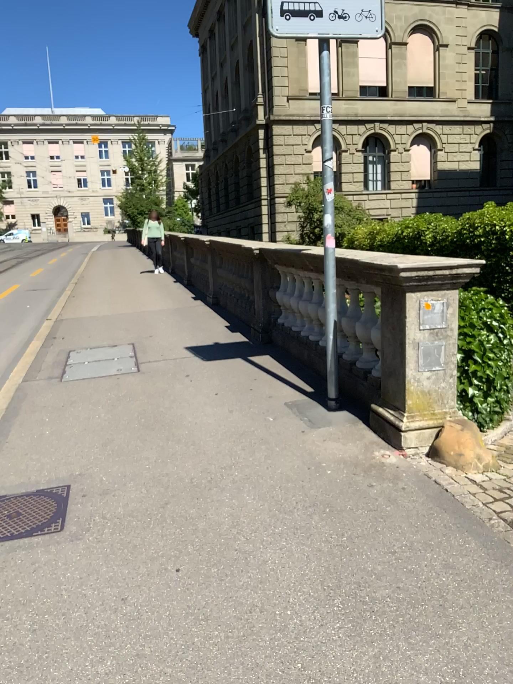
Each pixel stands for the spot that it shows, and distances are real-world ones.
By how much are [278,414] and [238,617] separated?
82.0 inches

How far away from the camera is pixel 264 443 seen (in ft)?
11.5

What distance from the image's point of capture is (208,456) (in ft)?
11.1

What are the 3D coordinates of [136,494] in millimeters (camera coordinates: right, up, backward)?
(-623, -793, -2953)

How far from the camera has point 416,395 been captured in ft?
10.8

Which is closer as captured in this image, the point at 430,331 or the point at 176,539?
the point at 176,539

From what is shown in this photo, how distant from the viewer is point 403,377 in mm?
3289

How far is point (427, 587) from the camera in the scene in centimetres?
212

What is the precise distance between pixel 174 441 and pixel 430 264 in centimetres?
187

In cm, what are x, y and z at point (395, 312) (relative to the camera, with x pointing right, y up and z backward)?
(85, 17, -354)

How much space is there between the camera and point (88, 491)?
3.01m

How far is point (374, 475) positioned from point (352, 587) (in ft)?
3.07

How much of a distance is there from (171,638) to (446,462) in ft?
6.01

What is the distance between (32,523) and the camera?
2723mm

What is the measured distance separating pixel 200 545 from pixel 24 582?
2.35 feet

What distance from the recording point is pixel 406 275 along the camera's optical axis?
320cm

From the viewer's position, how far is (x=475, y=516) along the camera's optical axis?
2576 mm

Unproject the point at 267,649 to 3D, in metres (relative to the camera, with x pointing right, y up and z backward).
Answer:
(0.03, -1.00, -1.86)

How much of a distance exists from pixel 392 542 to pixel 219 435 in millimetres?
1529

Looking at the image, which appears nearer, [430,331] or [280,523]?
[280,523]
